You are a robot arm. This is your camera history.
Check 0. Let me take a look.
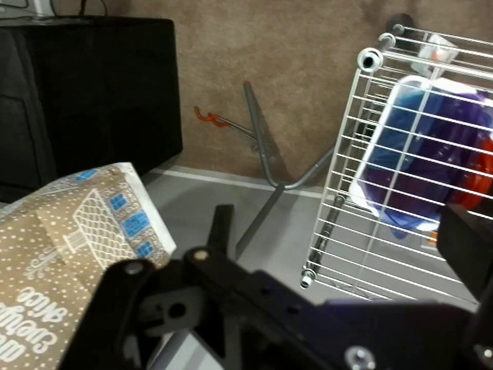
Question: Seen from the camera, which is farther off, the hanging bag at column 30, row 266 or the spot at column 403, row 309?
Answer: The hanging bag at column 30, row 266 is deeper.

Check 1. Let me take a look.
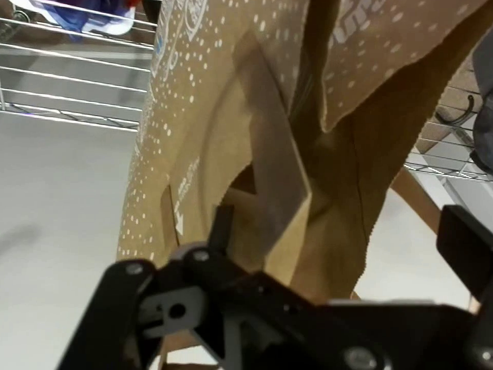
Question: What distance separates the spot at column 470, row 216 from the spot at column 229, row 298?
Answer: 101 mm

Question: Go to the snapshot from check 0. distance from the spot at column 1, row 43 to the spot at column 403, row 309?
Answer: Best guess: 1280 mm.

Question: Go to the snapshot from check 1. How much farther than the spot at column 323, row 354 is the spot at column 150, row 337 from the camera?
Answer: Close to 44 mm.

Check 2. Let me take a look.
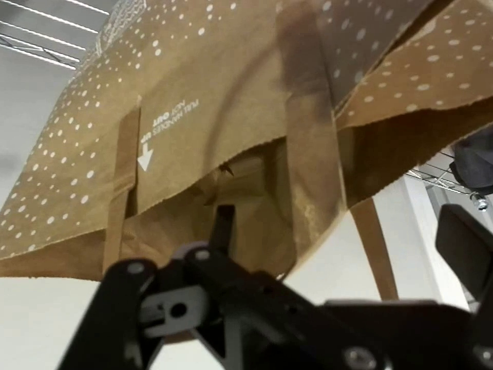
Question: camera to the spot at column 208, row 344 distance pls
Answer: I'd say 110 mm.

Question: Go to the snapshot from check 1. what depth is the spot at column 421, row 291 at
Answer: It's roughly 717 mm from the lens.

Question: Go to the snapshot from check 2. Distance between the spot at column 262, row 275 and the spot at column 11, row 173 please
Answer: It comes to 800 mm.

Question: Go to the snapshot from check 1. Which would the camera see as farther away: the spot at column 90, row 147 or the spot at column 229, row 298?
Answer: That's the spot at column 90, row 147.

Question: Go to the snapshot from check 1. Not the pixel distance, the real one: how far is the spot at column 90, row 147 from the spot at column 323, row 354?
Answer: Close to 1000 mm.

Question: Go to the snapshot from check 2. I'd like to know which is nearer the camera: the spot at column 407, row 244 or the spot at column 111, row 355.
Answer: The spot at column 111, row 355, it seems.

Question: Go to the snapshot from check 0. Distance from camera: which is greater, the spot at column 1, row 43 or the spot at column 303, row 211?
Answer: The spot at column 303, row 211, it's more distant.

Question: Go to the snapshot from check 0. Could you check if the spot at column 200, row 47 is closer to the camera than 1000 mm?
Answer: No.

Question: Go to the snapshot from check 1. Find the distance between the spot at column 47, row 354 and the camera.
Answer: Depth: 588 mm.

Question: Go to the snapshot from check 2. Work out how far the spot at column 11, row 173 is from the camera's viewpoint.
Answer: I'd say 755 mm.

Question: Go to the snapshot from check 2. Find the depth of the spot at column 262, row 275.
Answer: Depth: 98 mm.

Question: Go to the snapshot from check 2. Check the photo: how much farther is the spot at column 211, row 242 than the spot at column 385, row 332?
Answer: About 44 mm further away.

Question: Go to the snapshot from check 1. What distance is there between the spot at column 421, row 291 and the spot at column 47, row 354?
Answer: It's about 656 mm.

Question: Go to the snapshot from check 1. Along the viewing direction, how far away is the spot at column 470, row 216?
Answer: Looks like 138 mm.

